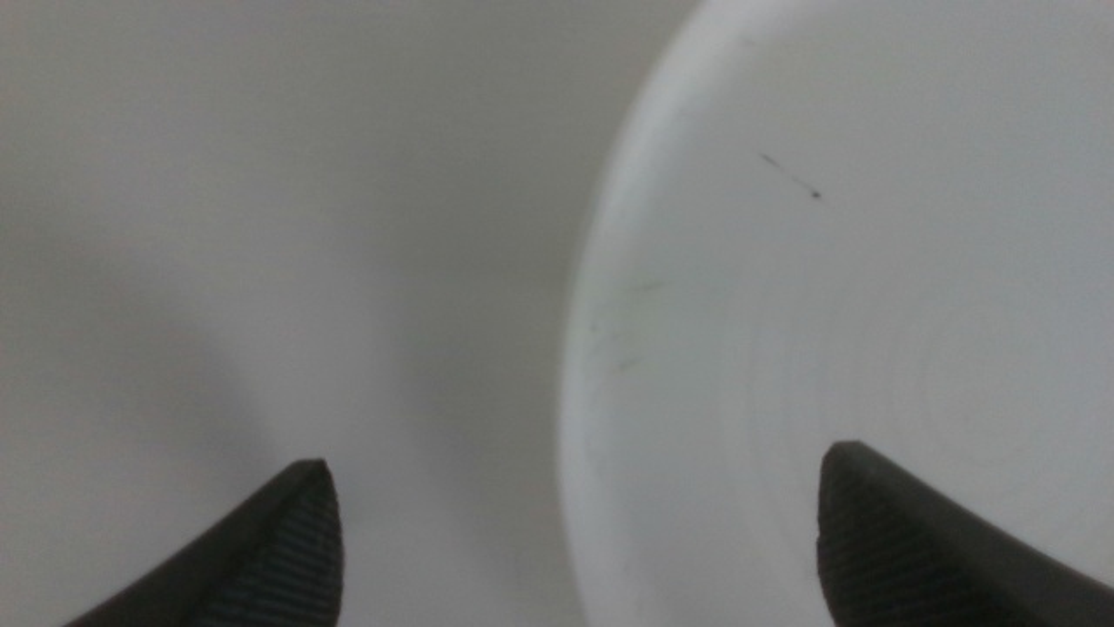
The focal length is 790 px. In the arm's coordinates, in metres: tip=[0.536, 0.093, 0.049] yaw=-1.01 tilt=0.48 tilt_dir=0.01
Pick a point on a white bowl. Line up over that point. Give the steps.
White bowl: pixel (845, 284)
Spot straight below the gripper: (547, 476)
Error right in the image ≈ 0.063 m
Error up in the image ≈ 0.033 m
Image right, in the arm's axes = (cos(yaw), sin(yaw)) = (cos(-1.01), sin(-1.01)) = (0.532, -0.847)
Image up, in the arm's axes = (-sin(yaw), cos(yaw)) = (0.847, 0.532)
Move = error right · image right + error up · image up = 0.063 · (0.532, -0.847) + 0.033 · (0.847, 0.532) = (0.061, -0.036) m
New position = tip + move = (0.536, 0.093) + (0.061, -0.036) = (0.597, 0.057) m
Length of the move = √(0.061² + (-0.036)²) = 0.071 m
Lined up to begin with (within 0.02 m)? 0.071 ≥ 0.02, so no
